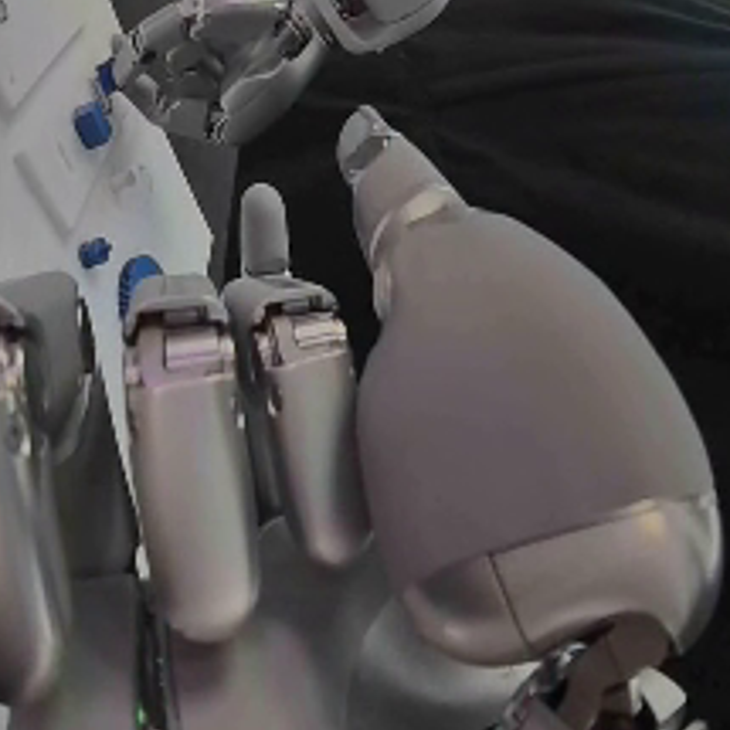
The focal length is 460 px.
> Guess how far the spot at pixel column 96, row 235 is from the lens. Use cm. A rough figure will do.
approximately 27 cm
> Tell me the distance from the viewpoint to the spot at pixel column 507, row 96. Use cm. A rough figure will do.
approximately 101 cm
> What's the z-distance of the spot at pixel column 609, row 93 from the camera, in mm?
approximately 937 mm
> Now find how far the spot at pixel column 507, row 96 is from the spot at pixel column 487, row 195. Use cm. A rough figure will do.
approximately 32 cm
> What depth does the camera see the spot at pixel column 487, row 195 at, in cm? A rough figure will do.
approximately 85 cm
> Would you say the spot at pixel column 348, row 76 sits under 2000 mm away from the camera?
yep
